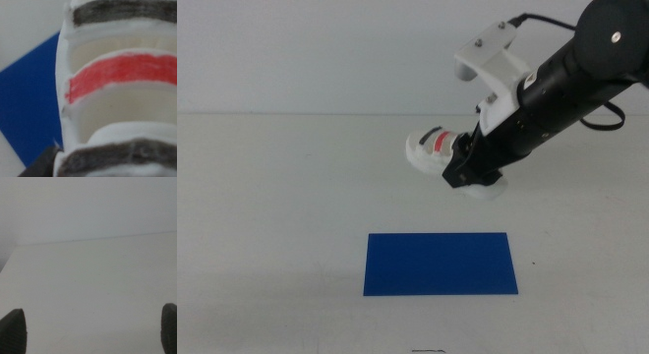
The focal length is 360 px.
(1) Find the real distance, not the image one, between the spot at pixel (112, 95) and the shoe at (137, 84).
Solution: 0.008 m.
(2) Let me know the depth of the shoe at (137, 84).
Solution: 0.108 m.
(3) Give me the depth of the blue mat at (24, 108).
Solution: 0.284 m.
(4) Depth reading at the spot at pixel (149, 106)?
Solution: 0.109 m.
